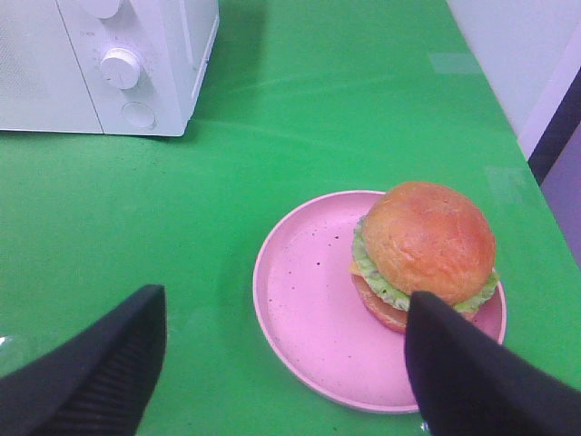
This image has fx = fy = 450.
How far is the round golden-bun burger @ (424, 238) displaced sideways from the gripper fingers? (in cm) 10.0 cm to the right.
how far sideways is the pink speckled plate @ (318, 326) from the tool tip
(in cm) 2.8 cm to the right.
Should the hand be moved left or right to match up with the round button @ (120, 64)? Left.
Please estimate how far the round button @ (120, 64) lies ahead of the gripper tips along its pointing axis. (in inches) Roughly 14.0 in.
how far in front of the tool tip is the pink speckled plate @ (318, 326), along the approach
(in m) Roughly 0.223 m.
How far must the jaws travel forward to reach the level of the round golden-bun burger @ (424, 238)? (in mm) Roughly 192 mm.
